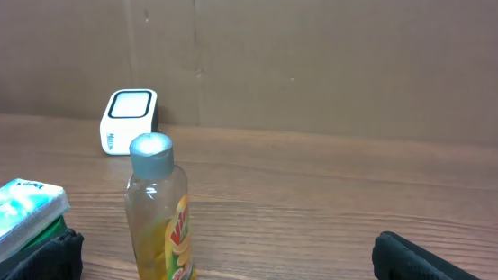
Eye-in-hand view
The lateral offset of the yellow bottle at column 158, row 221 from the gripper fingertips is 0.058 m to the left.
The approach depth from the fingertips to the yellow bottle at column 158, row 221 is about 0.101 m.
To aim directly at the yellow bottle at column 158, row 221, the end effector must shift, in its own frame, down.
